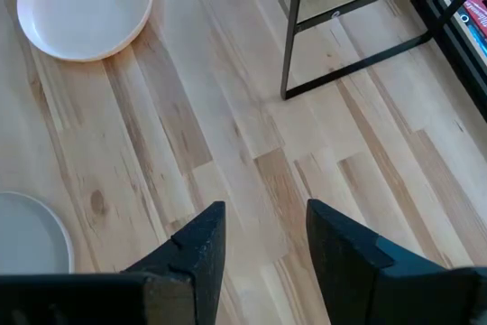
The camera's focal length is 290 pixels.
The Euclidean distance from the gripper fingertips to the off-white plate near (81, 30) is 16.8 in.
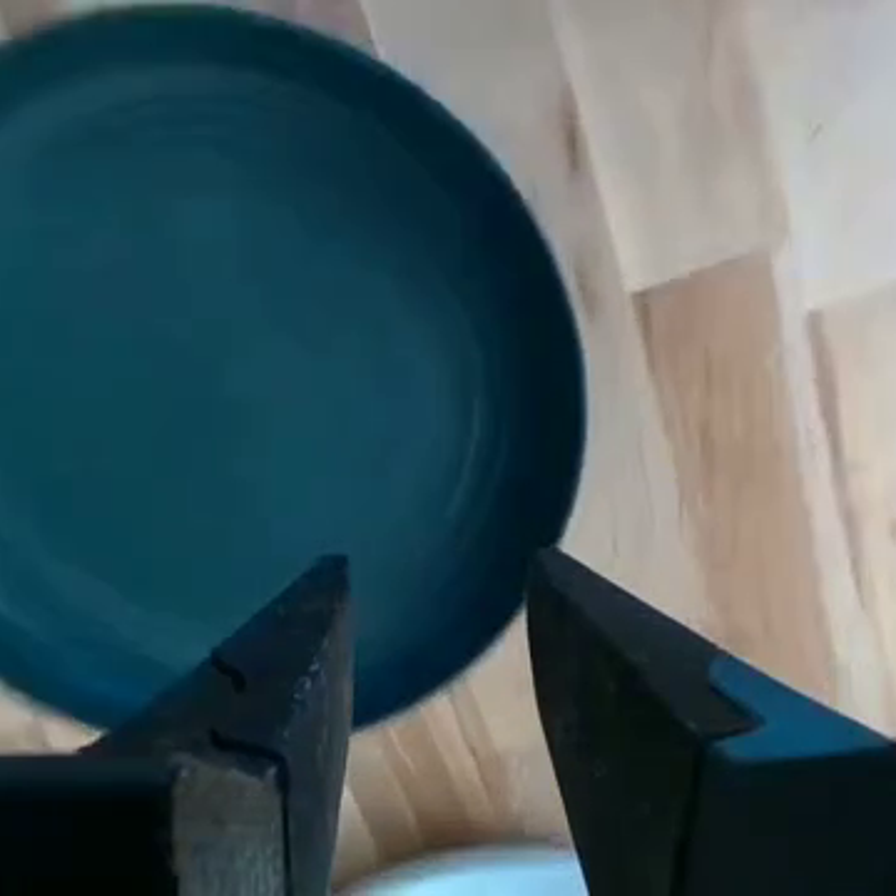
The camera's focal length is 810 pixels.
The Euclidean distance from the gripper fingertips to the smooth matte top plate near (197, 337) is 5.4 in.
